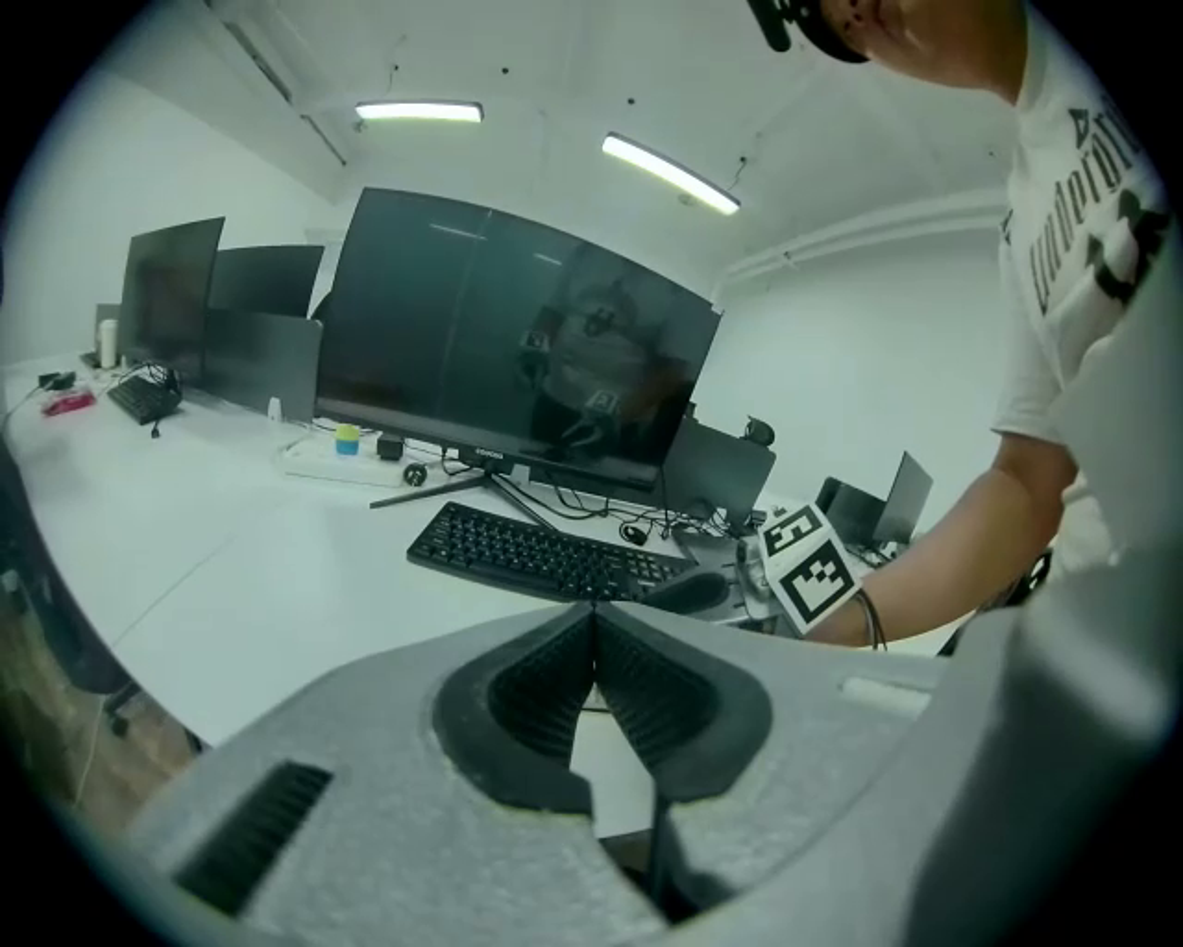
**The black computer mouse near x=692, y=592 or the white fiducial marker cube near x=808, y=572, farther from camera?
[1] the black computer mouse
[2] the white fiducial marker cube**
[1]

